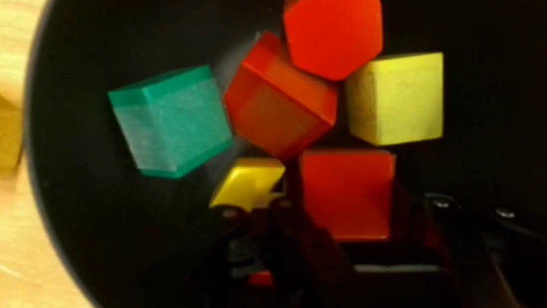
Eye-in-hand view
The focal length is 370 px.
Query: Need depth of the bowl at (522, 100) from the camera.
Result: roughly 13 cm
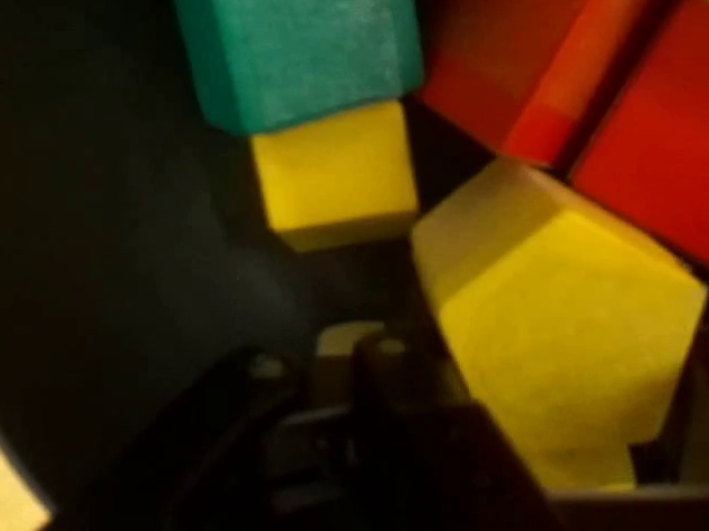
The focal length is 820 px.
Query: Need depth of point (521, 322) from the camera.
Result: roughly 12 cm
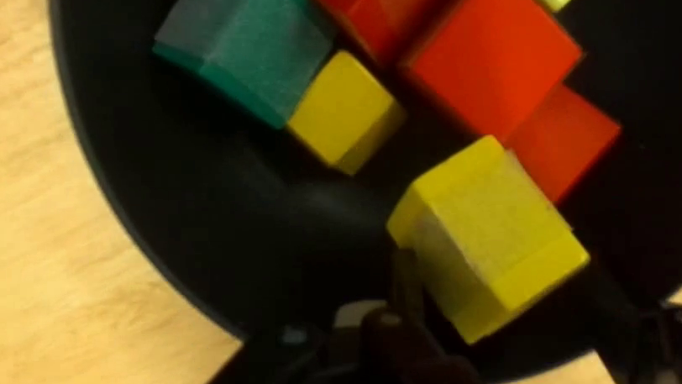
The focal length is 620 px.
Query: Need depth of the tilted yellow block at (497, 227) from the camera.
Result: roughly 14 cm
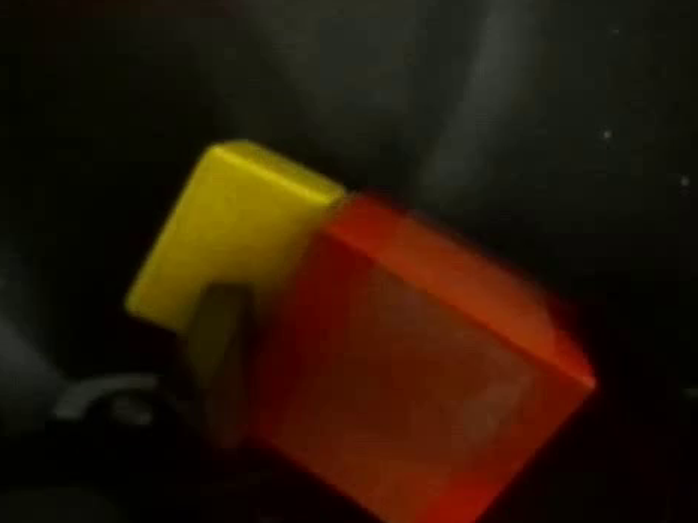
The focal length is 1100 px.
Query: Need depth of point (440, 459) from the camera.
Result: roughly 15 cm
